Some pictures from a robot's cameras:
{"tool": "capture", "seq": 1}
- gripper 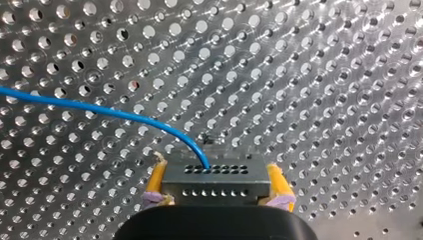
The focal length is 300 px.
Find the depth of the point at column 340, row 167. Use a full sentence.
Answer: As far as I can tell, the point at column 340, row 167 is 28.0 cm from the camera.
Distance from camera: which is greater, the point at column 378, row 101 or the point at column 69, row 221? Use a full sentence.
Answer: From the camera's viewpoint, the farther of the point at column 378, row 101 and the point at column 69, row 221 is the point at column 69, row 221.
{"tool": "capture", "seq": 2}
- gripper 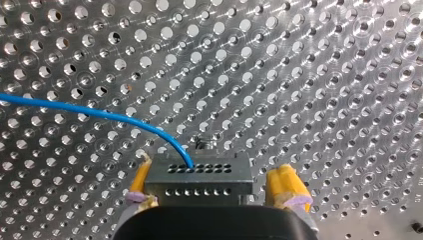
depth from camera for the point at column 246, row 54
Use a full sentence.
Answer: From the lens, the point at column 246, row 54 is about 23.7 cm away.
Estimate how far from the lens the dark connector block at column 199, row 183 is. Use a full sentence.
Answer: Seen from the camera, the dark connector block at column 199, row 183 lies at a depth of 12.7 cm.
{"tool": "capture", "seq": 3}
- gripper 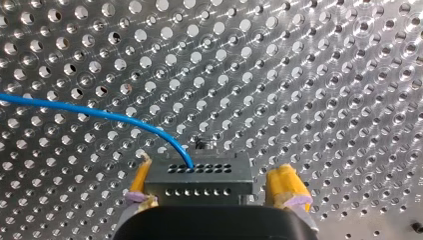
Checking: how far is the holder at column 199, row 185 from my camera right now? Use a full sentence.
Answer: The estimated depth of the holder at column 199, row 185 from the camera is 12.6 cm.
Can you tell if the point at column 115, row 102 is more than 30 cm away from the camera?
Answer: No
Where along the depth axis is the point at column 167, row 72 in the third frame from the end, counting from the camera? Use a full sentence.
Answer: The point at column 167, row 72 in the third frame from the end sits 24.3 cm from the camera.
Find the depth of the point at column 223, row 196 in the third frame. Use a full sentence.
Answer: The point at column 223, row 196 in the third frame lies at roughly 12.9 cm from the camera.
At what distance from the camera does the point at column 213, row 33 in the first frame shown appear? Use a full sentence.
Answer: Relative to the camera, the point at column 213, row 33 in the first frame shown sits at a depth of 23.0 cm.
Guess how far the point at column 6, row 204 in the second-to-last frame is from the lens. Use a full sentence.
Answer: The point at column 6, row 204 in the second-to-last frame has a depth from the camera of 28.9 cm.
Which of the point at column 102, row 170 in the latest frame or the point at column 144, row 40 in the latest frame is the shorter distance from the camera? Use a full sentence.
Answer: The nearer to the camera, of the point at column 102, row 170 in the latest frame and the point at column 144, row 40 in the latest frame, is the point at column 144, row 40 in the latest frame.
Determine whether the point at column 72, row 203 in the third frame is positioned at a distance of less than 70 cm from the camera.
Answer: Yes
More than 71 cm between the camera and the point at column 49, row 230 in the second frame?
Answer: No
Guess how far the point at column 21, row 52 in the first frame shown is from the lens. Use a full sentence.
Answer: The point at column 21, row 52 in the first frame shown has a depth from the camera of 23.2 cm.
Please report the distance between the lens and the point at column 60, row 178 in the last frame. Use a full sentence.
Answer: The point at column 60, row 178 in the last frame lies at roughly 27.9 cm from the camera.
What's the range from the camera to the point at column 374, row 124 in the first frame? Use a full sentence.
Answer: The point at column 374, row 124 in the first frame lies at roughly 26.3 cm from the camera.
